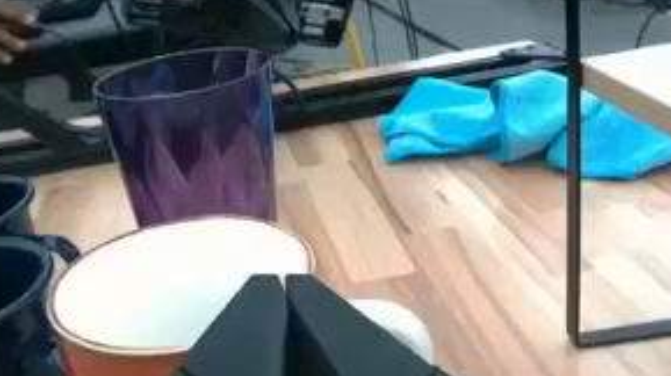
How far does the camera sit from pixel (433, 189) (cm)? It's roughly 57.5 cm from the lens.
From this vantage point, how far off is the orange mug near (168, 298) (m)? About 0.232 m.
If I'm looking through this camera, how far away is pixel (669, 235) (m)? It's about 0.487 m away.
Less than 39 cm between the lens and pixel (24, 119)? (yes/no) No.
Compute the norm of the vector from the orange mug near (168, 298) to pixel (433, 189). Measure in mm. Around 365 mm, point to point.
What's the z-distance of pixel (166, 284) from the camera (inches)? Roughly 9.5 in.
